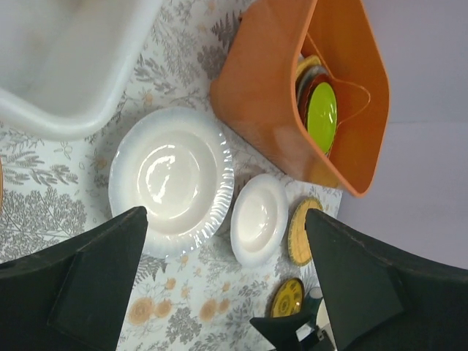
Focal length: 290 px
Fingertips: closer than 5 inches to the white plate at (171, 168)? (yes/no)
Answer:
no
